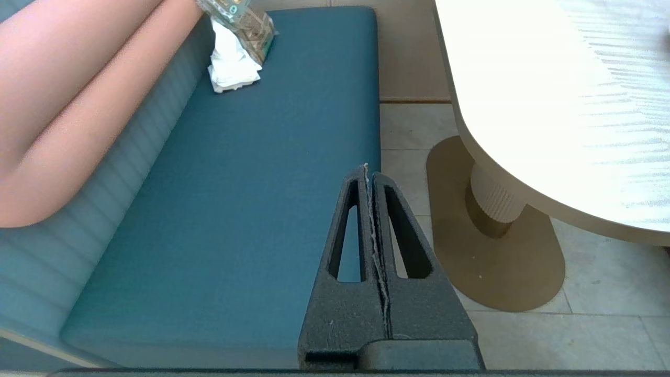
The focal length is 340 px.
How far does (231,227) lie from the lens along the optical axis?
622mm

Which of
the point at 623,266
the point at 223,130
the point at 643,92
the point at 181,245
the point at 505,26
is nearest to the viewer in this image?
the point at 643,92

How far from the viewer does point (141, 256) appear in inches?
23.38

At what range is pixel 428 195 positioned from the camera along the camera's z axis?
1.209 meters

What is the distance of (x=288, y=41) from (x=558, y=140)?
928 mm

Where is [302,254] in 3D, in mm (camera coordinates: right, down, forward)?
(-57, 106, 579)

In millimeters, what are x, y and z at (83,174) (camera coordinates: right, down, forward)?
(-389, -26, 523)

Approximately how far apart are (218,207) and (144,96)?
264 millimetres

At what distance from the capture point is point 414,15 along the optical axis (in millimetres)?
1294

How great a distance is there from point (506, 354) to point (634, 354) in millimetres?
317

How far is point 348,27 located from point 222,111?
535 millimetres

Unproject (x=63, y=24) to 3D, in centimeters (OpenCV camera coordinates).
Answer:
(-39.4, -24.0, 49.1)

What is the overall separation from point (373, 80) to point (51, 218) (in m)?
0.760

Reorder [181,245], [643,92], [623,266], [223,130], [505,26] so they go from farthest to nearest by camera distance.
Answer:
[623,266] > [223,130] > [181,245] > [505,26] > [643,92]

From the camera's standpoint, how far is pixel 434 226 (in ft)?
3.642

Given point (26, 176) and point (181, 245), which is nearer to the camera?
point (26, 176)

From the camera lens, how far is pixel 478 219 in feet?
3.506

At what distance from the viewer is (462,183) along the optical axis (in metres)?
1.219

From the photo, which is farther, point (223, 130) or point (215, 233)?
point (223, 130)

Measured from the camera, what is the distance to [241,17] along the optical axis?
927 millimetres

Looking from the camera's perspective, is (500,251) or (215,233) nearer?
(215,233)

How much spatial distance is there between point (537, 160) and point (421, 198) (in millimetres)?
900

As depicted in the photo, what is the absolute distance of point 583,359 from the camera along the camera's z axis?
0.858 meters
